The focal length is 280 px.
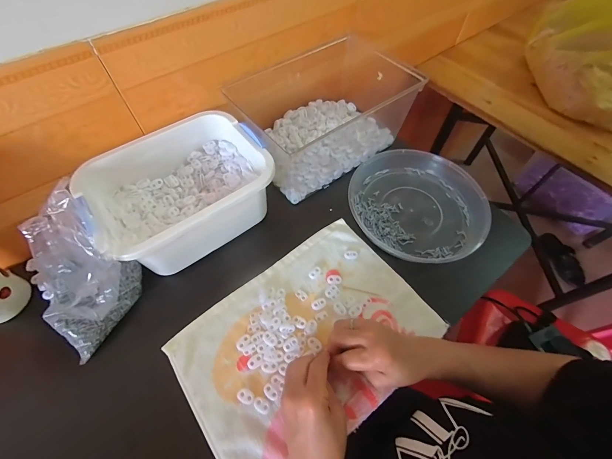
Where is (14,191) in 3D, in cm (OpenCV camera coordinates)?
(-41.6, -5.5, 40.7)

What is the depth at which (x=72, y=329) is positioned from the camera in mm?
377

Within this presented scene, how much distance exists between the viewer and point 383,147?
0.591 m

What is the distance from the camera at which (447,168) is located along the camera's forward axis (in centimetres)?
54.8

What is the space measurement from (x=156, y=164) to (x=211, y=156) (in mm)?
88

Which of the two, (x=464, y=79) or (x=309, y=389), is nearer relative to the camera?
(x=309, y=389)

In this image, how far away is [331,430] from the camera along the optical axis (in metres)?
0.295

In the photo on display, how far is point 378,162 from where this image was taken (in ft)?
1.813

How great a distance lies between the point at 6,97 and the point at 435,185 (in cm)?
64.0

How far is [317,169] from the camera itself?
0.535m

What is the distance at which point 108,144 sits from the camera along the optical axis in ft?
1.426

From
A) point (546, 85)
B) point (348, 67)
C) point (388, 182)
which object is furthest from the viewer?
point (546, 85)

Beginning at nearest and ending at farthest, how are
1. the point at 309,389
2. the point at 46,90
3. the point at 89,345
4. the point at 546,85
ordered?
the point at 309,389, the point at 46,90, the point at 89,345, the point at 546,85

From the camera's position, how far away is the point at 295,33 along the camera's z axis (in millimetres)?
502

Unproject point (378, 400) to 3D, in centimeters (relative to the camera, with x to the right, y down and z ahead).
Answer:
(9.3, 21.9, 36.6)

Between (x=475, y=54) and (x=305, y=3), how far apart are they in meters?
0.666

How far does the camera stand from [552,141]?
2.129ft

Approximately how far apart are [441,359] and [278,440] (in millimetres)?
222

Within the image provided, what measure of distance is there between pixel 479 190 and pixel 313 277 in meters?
0.340

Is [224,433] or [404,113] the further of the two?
[404,113]

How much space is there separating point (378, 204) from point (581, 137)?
21.45 inches

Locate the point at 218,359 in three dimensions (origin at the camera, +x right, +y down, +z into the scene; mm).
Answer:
(-118, 175, 384)

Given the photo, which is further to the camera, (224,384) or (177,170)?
(177,170)
